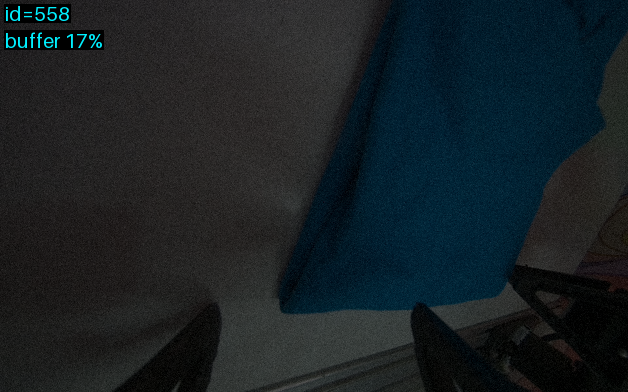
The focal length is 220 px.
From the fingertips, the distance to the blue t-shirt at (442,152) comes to 10.0 cm.
